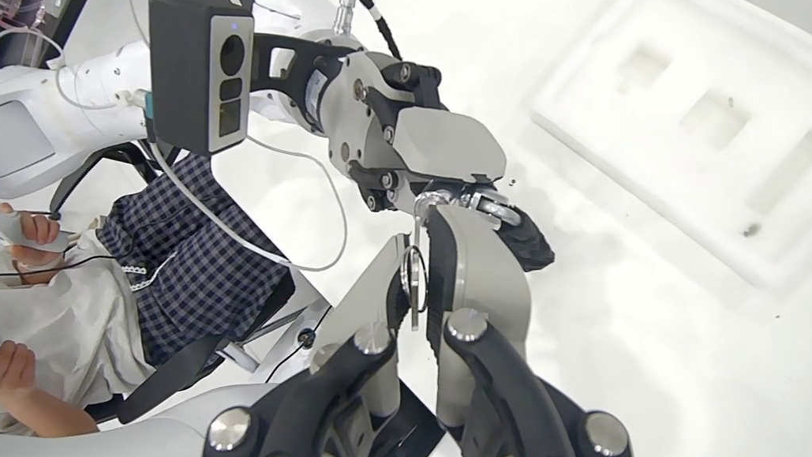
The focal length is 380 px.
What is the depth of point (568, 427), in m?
0.072
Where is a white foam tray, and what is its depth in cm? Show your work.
Location: (757, 144)
Edges: (657, 210), (790, 31)
Span in the image = √((790 − 657)² + (210 − 31)²) = 223 px
Physical span ≈ 22.5 cm
Depth = focal length × physical span / span in the image = 380 × 22.5 / 223 = 38.3 cm
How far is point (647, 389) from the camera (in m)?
0.398
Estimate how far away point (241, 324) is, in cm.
76.0
